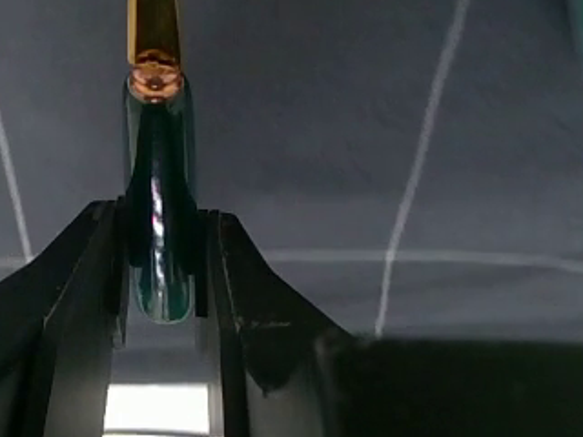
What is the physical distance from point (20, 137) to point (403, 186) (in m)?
0.090

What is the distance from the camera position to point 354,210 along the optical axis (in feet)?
0.598

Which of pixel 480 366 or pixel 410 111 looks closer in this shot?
pixel 480 366

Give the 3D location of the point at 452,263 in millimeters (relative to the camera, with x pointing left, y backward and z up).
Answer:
(-42, -201, -11)

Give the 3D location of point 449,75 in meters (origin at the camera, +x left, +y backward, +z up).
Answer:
(-0.032, -0.150, 0.030)

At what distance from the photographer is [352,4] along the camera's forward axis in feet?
0.442

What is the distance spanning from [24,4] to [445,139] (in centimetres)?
9.5

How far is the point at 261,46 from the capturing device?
14.1 cm

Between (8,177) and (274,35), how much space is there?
7.3 cm

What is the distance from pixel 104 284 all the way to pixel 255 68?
5.3 centimetres

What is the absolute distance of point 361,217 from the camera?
0.185 metres

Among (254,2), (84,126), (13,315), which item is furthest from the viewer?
(84,126)

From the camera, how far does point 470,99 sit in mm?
156

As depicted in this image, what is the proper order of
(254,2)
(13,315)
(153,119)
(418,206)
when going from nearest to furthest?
(13,315)
(153,119)
(254,2)
(418,206)

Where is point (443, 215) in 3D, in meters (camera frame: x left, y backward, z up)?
(-0.037, -0.186, 0.001)

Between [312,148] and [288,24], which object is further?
[312,148]

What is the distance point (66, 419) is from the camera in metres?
0.100

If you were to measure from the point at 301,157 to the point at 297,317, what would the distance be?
79 millimetres

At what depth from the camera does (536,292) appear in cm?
21.1

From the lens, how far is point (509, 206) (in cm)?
18.4

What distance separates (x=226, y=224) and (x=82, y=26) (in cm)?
4.8

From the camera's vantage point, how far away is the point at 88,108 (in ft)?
0.491

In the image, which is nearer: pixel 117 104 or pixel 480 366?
pixel 480 366
